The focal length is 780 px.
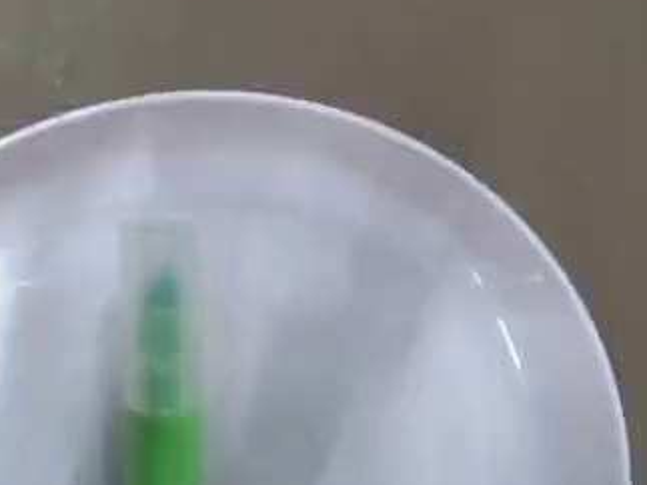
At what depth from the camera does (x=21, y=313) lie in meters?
0.149

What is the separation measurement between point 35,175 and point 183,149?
0.029m

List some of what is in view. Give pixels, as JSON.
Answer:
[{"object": "green marker", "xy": [161, 443]}]

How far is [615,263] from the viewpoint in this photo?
0.624 feet

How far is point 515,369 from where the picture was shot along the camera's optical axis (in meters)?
0.173

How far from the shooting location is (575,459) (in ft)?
0.576

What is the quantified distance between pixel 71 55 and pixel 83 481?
8.8cm

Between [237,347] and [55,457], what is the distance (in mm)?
45

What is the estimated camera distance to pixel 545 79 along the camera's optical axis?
18.4cm

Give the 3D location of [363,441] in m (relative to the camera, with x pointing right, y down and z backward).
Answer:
(0.009, 0.044, -0.170)

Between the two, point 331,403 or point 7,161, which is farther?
point 331,403

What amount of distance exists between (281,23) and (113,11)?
0.035 meters

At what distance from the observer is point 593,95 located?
18.7 centimetres

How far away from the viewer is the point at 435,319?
0.556 ft

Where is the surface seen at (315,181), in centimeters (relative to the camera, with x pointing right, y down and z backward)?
(-0.2, -1.2, -16.1)

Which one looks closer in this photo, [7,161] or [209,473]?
[7,161]

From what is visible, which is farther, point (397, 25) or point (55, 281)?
point (397, 25)

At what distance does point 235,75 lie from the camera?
16.5 cm
